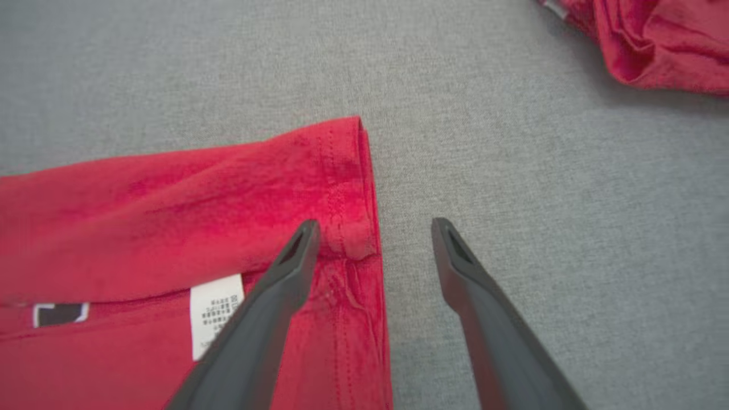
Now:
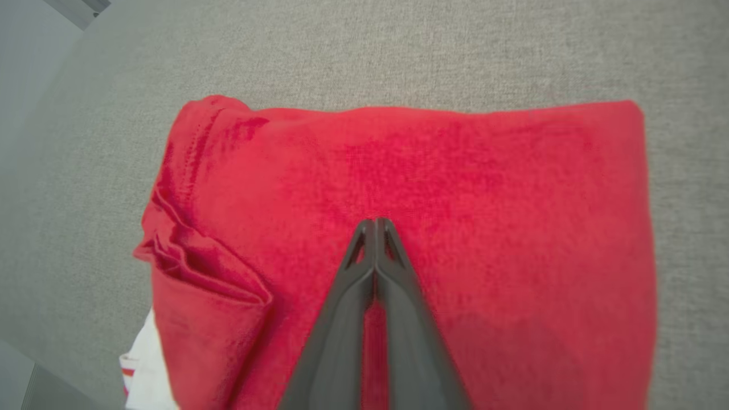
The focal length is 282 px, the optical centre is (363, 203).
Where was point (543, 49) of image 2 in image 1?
[206, 82]
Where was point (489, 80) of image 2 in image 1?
[165, 108]
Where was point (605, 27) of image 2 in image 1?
[250, 63]
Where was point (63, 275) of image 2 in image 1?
out of view
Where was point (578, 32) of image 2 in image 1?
[232, 68]
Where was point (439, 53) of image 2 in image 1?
[133, 90]
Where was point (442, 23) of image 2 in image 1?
[139, 66]
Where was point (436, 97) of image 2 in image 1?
[124, 125]
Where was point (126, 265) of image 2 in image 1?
out of view
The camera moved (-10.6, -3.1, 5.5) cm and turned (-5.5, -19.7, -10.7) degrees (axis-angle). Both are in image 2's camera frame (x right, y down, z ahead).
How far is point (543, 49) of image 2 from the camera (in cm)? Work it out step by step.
Match in image 1: (206, 82)
Lens distortion: small
Corrected for the turn = (206, 82) rotated by (5.5, 19.7, 10.7) degrees = (336, 46)
Shift in x = 336 - 543 = -207 px
Pixels from centre = 336 - 363 = -27 px
Depth = (focal length * move right - pixels from centre * move ahead) / shift = (282 * (-10.6) - (-27) * 5.5) / (-207) = (-2989.2 - (-148.5)) / (-207) = -2840.7 / (-207) = 13.7 cm
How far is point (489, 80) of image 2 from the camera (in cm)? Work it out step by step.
Match in image 1: (165, 108)
Lens distortion: small
Corrected for the turn = (165, 108) rotated by (5.5, 19.7, 10.7) degrees = (300, 70)
Shift in x = 300 - 489 = -189 px
Pixels from centre = 300 - 363 = -63 px
Depth = (focal length * move right - pixels from centre * move ahead) / shift = (282 * (-10.6) - (-63) * 5.5) / (-189) = (-2989.2 - (-346.5)) / (-189) = -2642.7 / (-189) = 14.0 cm
